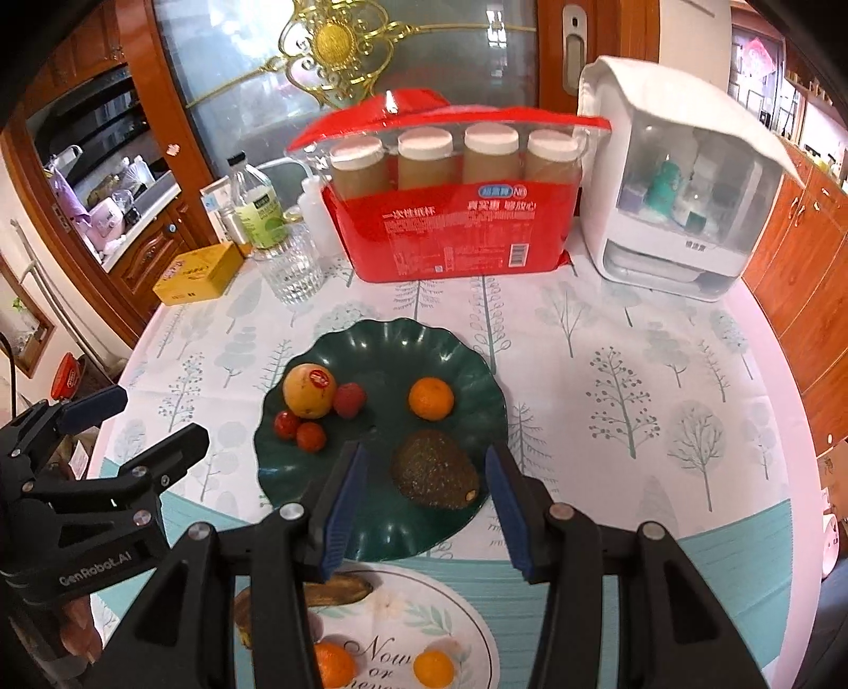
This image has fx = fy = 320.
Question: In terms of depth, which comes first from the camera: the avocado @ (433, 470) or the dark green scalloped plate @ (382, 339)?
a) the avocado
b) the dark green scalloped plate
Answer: a

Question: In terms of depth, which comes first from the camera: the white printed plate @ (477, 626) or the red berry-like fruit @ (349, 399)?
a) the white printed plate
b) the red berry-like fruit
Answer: a

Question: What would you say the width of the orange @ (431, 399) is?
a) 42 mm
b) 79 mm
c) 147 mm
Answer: a

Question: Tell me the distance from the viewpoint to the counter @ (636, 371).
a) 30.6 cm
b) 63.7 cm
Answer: a

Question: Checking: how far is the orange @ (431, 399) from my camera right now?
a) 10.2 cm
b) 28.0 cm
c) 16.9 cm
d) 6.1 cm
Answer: b

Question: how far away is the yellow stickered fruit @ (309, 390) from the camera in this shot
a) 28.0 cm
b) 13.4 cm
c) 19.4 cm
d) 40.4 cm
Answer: a

